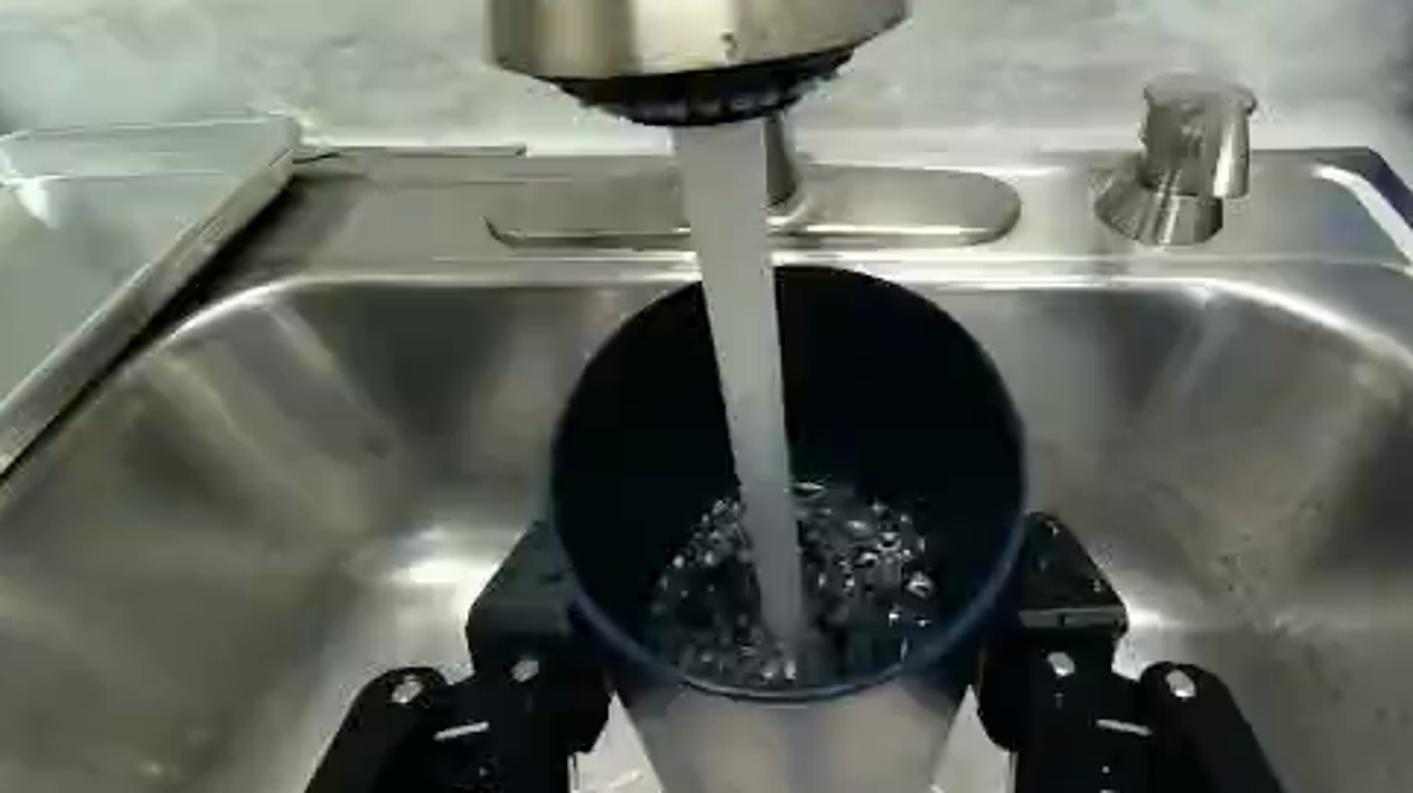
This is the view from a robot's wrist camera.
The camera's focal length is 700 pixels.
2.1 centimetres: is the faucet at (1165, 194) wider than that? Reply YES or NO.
YES
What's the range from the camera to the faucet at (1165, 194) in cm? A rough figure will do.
31 centimetres
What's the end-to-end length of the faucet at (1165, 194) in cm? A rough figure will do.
7 centimetres
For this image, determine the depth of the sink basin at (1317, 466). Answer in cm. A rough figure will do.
29 centimetres
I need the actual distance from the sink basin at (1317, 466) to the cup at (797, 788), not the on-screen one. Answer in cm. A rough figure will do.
28 centimetres
